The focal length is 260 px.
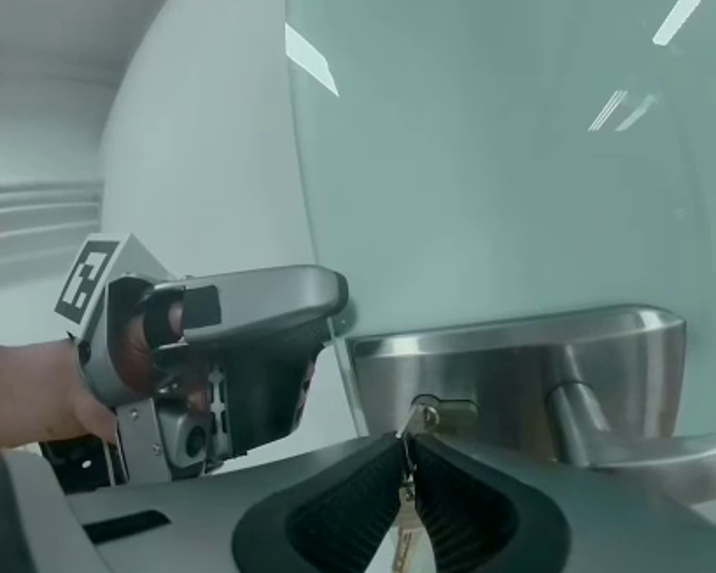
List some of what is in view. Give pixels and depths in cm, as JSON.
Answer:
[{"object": "lock", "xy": [438, 412], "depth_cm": 13.0}]

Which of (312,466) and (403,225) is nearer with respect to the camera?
(312,466)

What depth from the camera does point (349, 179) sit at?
0.153 meters

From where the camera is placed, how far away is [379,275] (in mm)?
151

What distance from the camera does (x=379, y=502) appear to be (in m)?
0.083

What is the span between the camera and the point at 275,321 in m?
0.104

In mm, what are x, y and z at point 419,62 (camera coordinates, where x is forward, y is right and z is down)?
(130, 32, -135)

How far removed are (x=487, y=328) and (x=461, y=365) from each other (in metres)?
0.024

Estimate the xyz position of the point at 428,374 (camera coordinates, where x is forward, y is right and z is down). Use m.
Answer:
(0.133, 0.037, 0.047)

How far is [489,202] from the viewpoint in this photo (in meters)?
0.124

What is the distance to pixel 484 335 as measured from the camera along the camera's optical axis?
12.3 cm

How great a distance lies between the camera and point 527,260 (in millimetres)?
117

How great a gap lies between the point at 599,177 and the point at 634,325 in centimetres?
8.0

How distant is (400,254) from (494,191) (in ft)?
0.201

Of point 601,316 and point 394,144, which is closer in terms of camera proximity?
point 601,316

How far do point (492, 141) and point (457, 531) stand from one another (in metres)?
0.176

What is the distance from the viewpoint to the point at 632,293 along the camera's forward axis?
0.295 ft
